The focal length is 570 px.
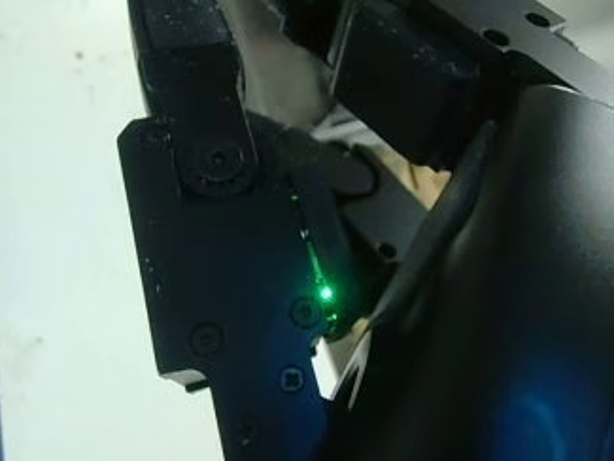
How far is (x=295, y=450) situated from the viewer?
0.071 meters

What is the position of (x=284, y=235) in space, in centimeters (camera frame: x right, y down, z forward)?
(-0.3, 0.1, 8.0)

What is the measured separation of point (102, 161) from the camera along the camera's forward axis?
0.388 m

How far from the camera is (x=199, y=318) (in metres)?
0.075

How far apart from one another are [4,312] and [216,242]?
249mm

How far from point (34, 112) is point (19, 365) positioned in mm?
144

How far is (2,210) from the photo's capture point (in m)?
0.300

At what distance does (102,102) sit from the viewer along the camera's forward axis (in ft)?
1.308

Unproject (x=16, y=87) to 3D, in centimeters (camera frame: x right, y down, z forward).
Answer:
(-16.0, -7.9, 32.6)

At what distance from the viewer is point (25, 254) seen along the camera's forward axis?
308 millimetres

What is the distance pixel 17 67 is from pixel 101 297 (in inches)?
5.51

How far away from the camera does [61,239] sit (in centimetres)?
33.6

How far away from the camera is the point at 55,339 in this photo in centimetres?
31.4

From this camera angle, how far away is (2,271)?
0.290 m

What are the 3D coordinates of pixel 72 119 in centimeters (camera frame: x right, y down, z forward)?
(-14.6, -6.9, 36.7)

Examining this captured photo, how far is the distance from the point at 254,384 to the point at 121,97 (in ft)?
1.277

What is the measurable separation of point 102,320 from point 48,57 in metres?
0.162
